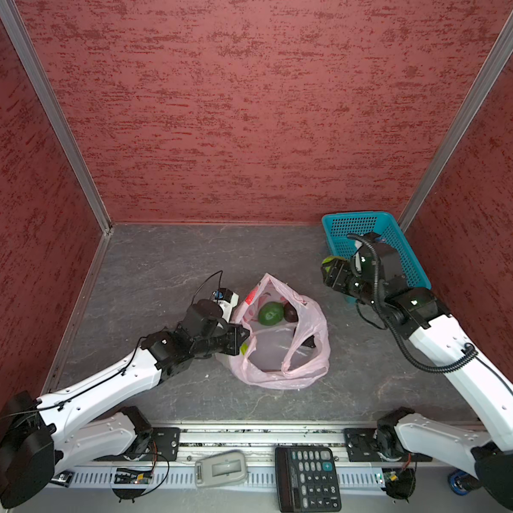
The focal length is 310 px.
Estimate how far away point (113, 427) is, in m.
0.598
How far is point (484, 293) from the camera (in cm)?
85.1
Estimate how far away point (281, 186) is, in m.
1.125
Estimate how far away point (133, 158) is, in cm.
104.2
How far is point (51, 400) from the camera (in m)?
0.440
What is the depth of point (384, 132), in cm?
97.2
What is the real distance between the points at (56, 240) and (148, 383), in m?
0.629
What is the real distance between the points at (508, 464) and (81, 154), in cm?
124.4
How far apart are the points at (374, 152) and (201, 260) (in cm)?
69.5
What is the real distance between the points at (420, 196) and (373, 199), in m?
0.163
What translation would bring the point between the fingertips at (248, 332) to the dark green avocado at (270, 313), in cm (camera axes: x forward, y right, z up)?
14.3, 7.1, 2.0
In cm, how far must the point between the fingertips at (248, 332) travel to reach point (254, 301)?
8.4
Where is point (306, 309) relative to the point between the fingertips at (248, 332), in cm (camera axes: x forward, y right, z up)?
0.6, 14.9, 5.7
